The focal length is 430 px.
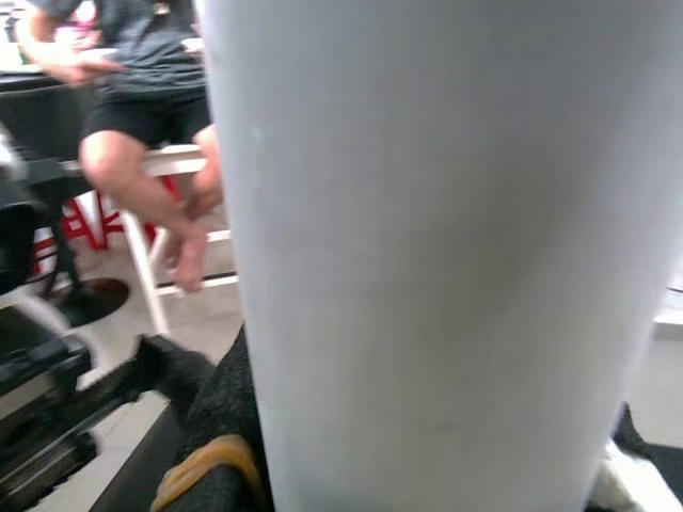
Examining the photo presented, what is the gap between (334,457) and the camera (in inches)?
2.47

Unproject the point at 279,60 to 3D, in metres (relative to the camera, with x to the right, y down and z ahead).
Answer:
(-0.007, -0.021, 0.047)

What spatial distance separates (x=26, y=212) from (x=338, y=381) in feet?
0.355

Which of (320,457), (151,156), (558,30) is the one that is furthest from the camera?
(151,156)

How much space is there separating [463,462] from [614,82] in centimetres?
5.1

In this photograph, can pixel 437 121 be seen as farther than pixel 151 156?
No

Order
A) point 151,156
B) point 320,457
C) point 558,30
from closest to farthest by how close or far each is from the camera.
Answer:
point 558,30, point 320,457, point 151,156

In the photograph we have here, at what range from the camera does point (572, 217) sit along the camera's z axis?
0.047 metres

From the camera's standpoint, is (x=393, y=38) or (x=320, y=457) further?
(x=320, y=457)

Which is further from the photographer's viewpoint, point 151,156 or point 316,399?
point 151,156

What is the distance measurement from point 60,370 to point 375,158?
0.396ft

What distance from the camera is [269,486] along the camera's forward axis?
0.066 metres

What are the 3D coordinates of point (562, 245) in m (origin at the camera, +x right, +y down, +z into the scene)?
(0.024, -0.001, 0.048)

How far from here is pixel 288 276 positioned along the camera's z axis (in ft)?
0.184

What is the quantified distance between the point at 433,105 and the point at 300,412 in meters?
0.045

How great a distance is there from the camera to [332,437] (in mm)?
62

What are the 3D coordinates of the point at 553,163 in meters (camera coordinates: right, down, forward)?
(0.022, -0.009, 0.044)

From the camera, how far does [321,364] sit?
2.28 inches

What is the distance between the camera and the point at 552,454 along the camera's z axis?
0.202 feet

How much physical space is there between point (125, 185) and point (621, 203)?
3.635 feet

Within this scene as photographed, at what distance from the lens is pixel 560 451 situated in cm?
6.2

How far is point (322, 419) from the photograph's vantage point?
0.200ft

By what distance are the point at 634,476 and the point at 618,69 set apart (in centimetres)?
5.8
